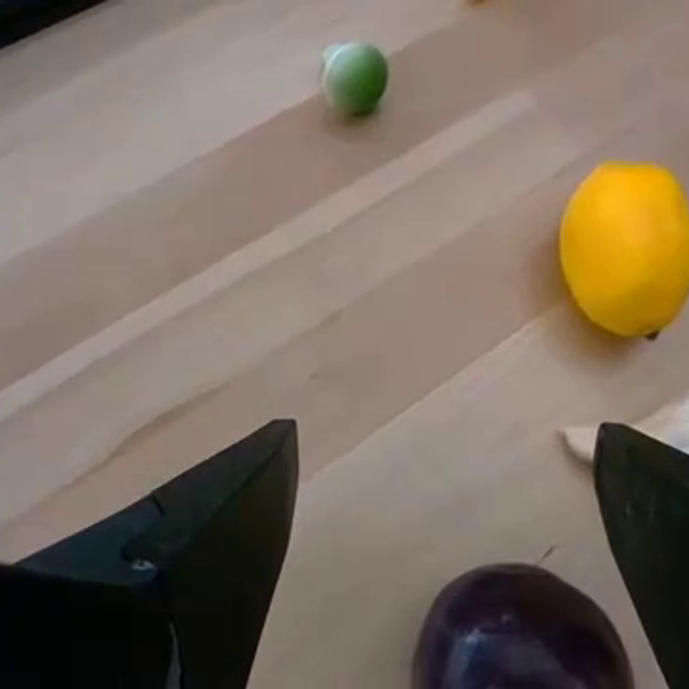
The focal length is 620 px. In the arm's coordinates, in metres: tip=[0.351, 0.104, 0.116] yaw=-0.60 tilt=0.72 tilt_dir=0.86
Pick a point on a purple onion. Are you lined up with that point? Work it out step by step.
Purple onion: at (519, 626)
Where the gripper would land if it went straight down: (381, 525)
Gap right in the image ≈ 0.036 m
Gap up in the image ≈ -0.032 m
Image right, in the arm's axes = (cos(yaw), sin(yaw)) = (cos(-0.60), sin(-0.60)) = (0.825, -0.565)
Image up, in the arm's axes = (-sin(yaw), cos(yaw)) = (0.565, 0.825)
Move = gap right × image right + gap up × image up = 0.036 × (0.825, -0.565) + (-0.032) × (0.565, 0.825) = (0.012, -0.047) m
Goal = tip + move = (0.351, 0.104) + (0.012, -0.047) = (0.363, 0.057) m
Length of the move = √(0.012² + (-0.047)²) = 0.049 m
Lined up (within 0.02 m)? 0.049 ≥ 0.02, so no
